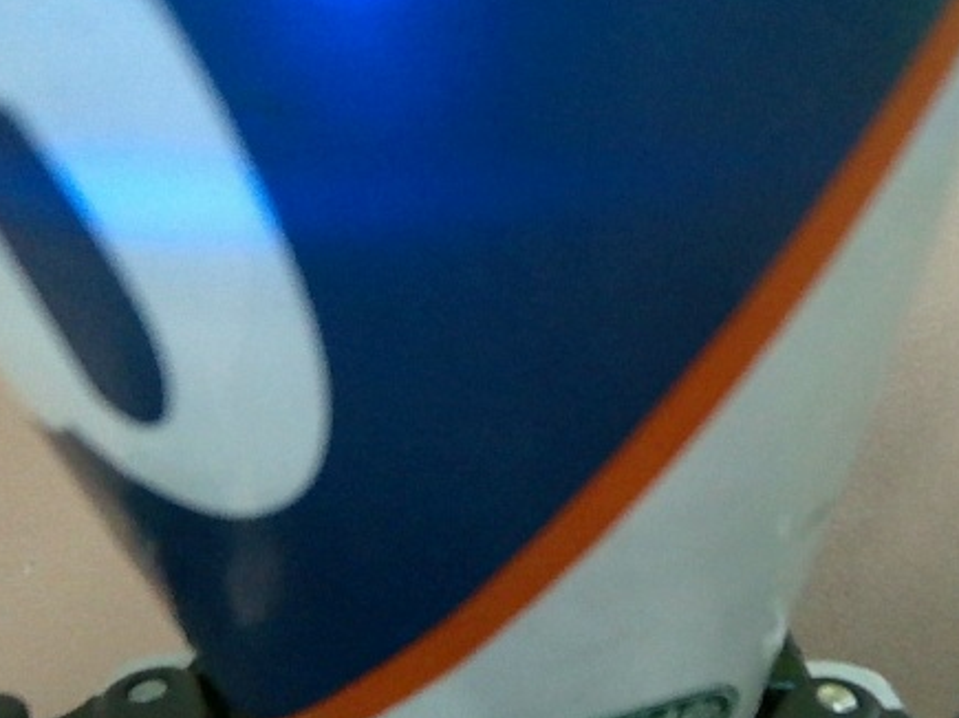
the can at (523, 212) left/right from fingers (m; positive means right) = 0.007
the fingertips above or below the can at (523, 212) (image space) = below
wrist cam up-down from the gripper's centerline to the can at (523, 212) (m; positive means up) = 0.078
